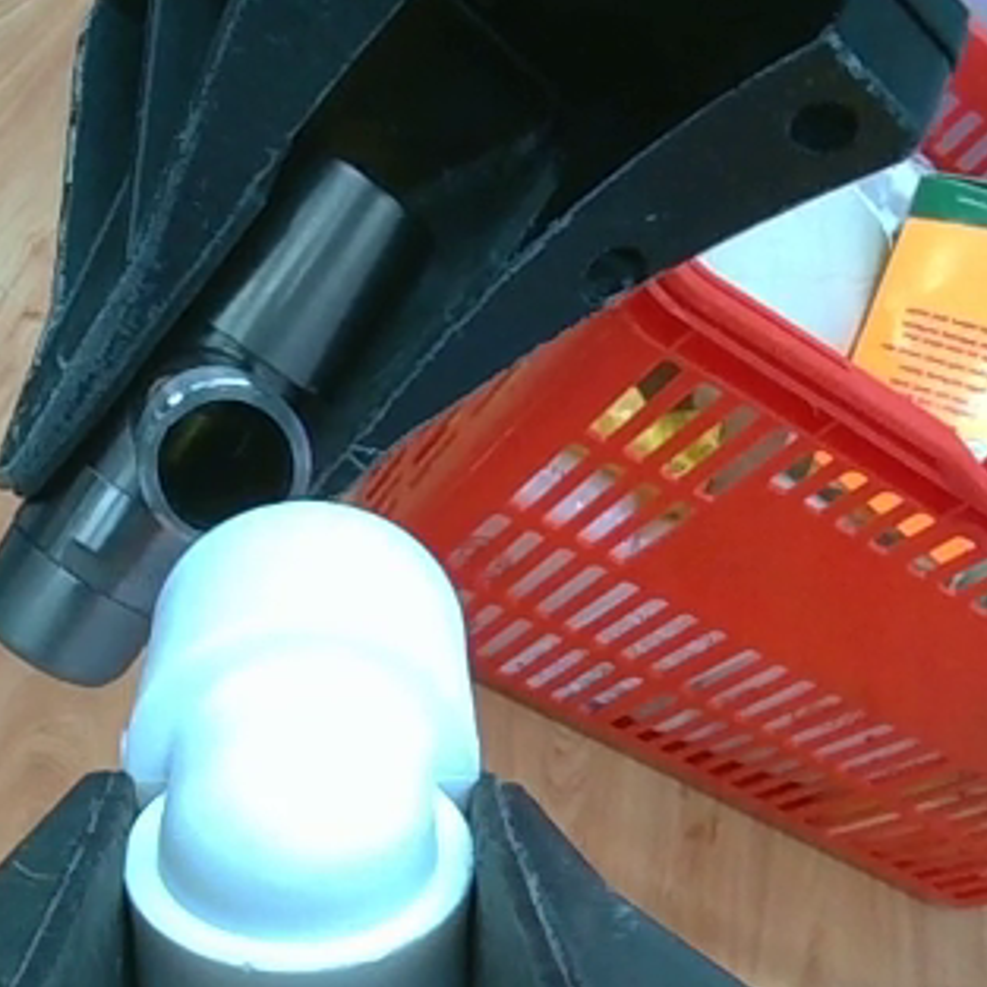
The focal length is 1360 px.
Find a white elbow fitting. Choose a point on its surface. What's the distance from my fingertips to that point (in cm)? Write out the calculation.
Where the fingertips would meet: pixel (244, 828), depth ≈ 14.9 cm
White elbow fitting: pixel (307, 720), depth ≈ 12.8 cm
Forward = object depth - fingertip depth = 12.8 - 14.9 = -2.1 cm
Right of the fingertips ≈ 0.7 cm
Down from the fingertips ≈ -1.3 cm
Distance = sqrt(forward^2 + right^2 + down^2) = sqrt((-2.1)^2 + 0.7^2 + (-1.3)^2) = 2.6 cm
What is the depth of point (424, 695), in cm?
13.6
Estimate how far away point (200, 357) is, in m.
0.186
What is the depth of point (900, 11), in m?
0.155
